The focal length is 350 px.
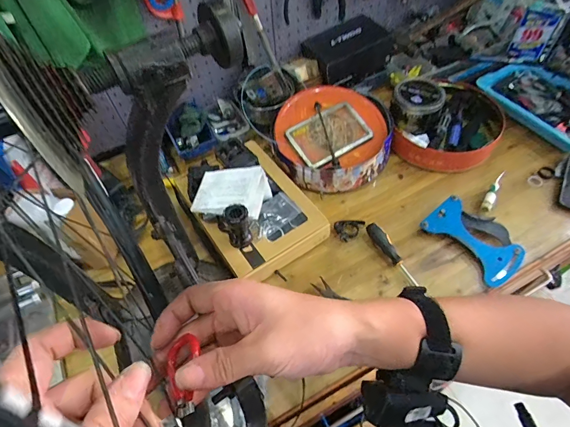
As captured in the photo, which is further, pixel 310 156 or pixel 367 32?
pixel 367 32

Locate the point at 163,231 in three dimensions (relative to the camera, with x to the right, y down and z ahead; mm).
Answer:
(-148, 22, 432)

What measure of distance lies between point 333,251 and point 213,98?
1.783 feet

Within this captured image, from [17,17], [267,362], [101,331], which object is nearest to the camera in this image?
[101,331]

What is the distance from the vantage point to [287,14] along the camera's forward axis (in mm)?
904

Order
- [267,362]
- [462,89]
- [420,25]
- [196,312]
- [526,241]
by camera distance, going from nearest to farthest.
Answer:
1. [267,362]
2. [196,312]
3. [526,241]
4. [462,89]
5. [420,25]

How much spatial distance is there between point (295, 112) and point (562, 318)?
68.8 cm

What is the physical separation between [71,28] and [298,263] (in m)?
0.614

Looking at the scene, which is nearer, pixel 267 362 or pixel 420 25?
pixel 267 362

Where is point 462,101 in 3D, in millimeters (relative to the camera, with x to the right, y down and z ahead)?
(475, -301, 950)

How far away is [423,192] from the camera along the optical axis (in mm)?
856

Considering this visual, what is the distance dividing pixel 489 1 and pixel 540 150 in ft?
1.554

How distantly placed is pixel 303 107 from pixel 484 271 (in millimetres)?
546

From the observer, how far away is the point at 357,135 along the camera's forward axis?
2.829 ft

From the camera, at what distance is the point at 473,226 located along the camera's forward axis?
77.4 centimetres

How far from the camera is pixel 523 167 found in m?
0.878

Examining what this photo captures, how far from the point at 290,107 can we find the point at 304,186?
0.191 m

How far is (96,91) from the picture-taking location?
0.961 ft

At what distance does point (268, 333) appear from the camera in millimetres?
231

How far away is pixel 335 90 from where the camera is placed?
0.886 metres

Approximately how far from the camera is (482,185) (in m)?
0.870

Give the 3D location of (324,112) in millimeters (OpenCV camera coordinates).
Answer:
(100, -253, 885)
